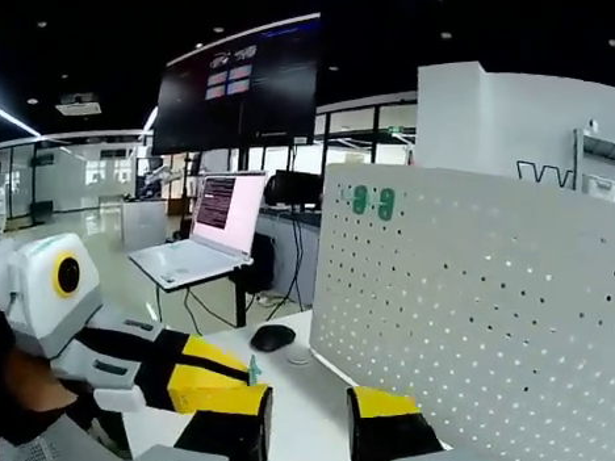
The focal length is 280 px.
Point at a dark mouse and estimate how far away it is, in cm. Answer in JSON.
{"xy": [270, 338], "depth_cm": 56.3}
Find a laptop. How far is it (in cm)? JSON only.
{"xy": [217, 248], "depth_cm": 81.5}
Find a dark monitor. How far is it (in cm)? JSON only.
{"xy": [241, 91], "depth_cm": 60.2}
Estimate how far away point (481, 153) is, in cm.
214.1
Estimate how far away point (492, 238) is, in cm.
25.2
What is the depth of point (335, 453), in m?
0.307
